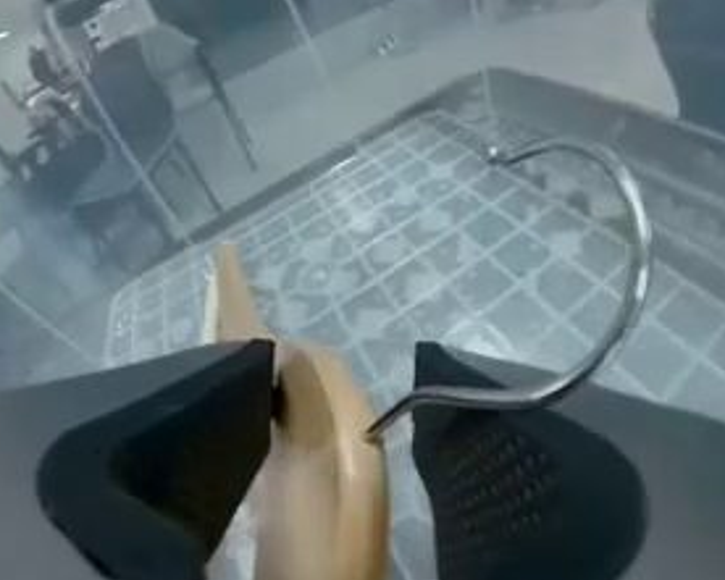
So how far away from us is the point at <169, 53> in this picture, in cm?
roughly 25.2 centimetres
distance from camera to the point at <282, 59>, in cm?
roughly 28.9 centimetres
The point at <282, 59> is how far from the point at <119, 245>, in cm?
roughly 23.4 centimetres
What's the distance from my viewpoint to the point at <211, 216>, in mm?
roughly 362 millimetres
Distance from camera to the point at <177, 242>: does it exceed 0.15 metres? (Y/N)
Y
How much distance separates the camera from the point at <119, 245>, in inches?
roughly 13.6 inches
